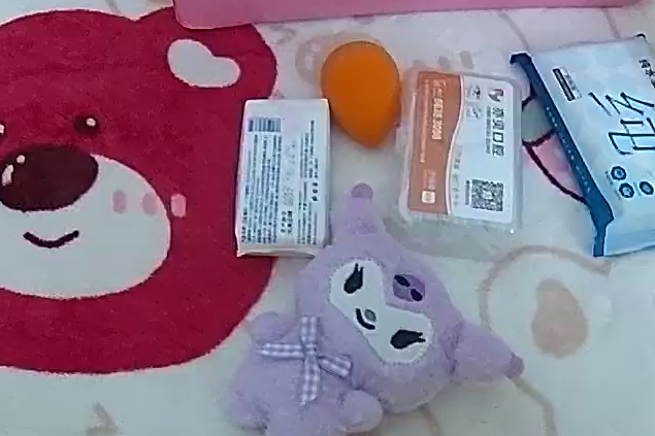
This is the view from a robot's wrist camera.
Is it untrue that the blue tissue pack at <649, 182> is not right of the orange sponge at <362, 86>?
yes
In Hebrew reading order, which of the orange sponge at <362, 86> or the blue tissue pack at <649, 182> would be read first?
the blue tissue pack
